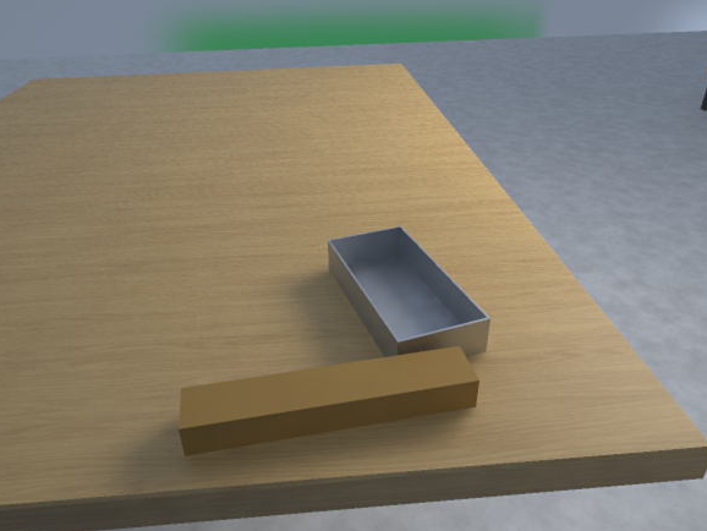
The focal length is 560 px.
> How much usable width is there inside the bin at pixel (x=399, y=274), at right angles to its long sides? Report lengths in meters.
Roughly 0.071 m
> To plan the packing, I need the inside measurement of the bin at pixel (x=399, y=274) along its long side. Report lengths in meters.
Roughly 0.151 m
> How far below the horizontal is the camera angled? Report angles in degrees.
Roughly 32 degrees
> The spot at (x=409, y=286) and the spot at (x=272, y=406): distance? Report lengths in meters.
Roughly 0.193 m
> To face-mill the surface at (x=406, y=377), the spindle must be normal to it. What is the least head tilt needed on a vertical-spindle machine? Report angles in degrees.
Roughly 0 degrees
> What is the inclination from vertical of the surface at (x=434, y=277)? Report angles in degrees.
Roughly 0 degrees
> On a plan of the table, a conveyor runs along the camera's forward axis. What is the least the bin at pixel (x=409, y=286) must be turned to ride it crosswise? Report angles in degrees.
Roughly 69 degrees
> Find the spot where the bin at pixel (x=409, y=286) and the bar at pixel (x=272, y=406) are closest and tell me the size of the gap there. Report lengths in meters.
Roughly 0.005 m
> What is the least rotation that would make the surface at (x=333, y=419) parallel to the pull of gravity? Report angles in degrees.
Roughly 0 degrees
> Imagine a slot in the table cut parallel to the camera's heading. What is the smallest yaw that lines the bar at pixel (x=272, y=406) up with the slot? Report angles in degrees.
Roughly 78 degrees
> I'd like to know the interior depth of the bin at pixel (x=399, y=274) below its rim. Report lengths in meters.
Roughly 0.030 m
